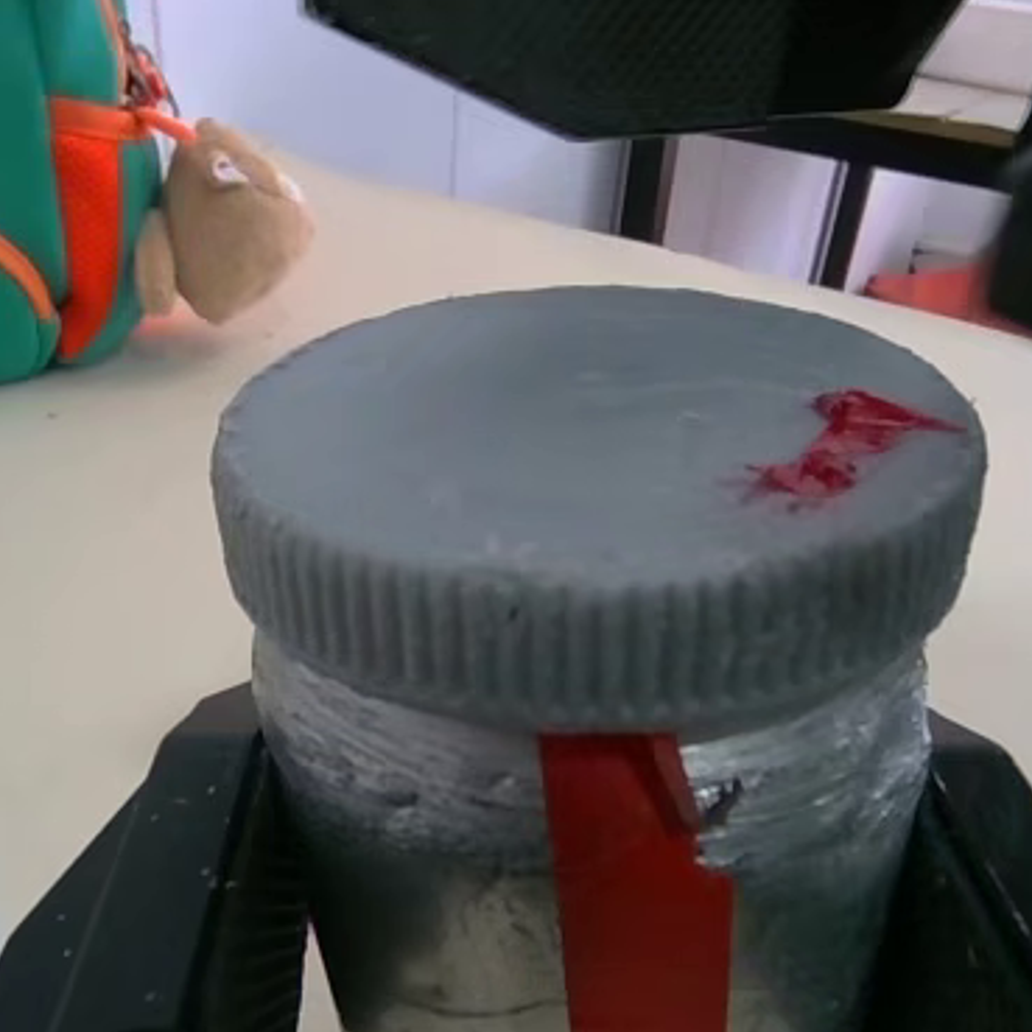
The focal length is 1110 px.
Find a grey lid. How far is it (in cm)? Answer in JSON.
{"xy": [490, 504], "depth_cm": 6.1}
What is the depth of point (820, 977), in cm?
6.8
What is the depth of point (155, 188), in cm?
44.4
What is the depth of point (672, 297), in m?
0.085
